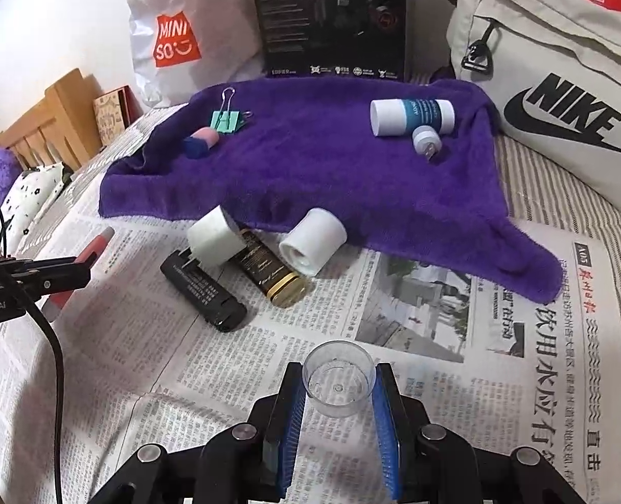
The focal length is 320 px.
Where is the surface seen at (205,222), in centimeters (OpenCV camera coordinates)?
(-6.6, -1.9, 19.1)

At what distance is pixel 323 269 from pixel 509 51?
0.281 metres

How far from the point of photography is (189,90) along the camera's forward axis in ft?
1.396

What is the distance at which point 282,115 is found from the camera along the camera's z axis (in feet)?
1.111

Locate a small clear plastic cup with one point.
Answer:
(338, 379)

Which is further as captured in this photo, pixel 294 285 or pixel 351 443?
pixel 294 285

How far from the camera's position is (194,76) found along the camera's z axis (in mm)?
401

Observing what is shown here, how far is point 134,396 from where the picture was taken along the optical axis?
0.493 feet

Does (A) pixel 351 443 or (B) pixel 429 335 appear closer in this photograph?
(A) pixel 351 443

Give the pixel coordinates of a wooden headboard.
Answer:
(51, 114)

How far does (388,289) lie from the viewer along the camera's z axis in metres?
0.181

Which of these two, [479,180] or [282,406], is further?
[479,180]

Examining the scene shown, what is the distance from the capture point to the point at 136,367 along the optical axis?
164mm

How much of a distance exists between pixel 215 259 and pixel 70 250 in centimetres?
20.5

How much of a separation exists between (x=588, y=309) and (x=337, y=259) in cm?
17.3

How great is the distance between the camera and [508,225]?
0.149m

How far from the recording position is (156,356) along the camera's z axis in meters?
0.169

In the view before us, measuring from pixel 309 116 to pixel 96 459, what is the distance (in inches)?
14.20

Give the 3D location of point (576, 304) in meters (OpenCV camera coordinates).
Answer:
(0.169, 0.028, 0.146)

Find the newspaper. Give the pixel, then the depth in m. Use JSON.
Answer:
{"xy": [435, 405], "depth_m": 0.130}
